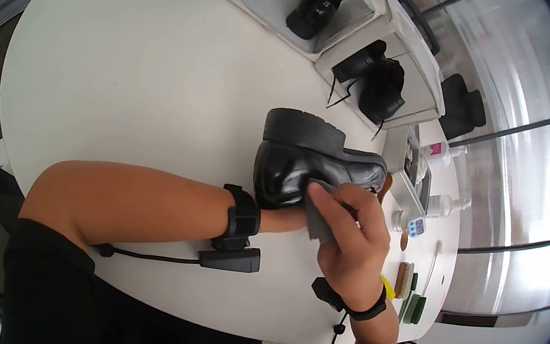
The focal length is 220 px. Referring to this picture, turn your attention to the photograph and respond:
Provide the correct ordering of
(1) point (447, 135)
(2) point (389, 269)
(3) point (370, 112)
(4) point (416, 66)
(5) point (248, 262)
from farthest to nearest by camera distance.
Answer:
(1) point (447, 135) > (2) point (389, 269) > (3) point (370, 112) > (4) point (416, 66) > (5) point (248, 262)

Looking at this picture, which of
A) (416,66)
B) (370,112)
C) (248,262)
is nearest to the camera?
(248,262)

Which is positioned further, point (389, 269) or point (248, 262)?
point (389, 269)

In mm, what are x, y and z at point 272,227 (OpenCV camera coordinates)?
(-3, 61, 236)

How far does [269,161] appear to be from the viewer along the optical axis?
21.8 cm

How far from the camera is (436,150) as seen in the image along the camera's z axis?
587mm

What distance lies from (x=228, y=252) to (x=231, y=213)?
0.172 feet

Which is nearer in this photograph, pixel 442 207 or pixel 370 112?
pixel 370 112

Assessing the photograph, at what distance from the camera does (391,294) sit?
444 millimetres

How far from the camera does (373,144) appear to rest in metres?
0.47

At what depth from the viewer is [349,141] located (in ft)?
1.41

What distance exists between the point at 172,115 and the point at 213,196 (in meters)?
0.12

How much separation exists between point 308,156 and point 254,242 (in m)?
0.13

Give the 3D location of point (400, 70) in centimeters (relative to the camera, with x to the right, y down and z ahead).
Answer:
(31.1, -24.8, 42.6)

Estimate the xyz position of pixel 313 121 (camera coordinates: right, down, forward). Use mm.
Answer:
(38, -49, 207)

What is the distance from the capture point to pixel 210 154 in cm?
25.1

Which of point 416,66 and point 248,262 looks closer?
point 248,262

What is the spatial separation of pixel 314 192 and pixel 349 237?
0.05 metres

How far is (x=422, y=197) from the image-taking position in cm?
52.8

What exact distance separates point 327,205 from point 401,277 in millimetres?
513

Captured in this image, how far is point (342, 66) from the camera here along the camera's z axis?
37.5cm

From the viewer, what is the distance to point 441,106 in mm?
319

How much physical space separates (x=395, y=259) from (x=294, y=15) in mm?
648
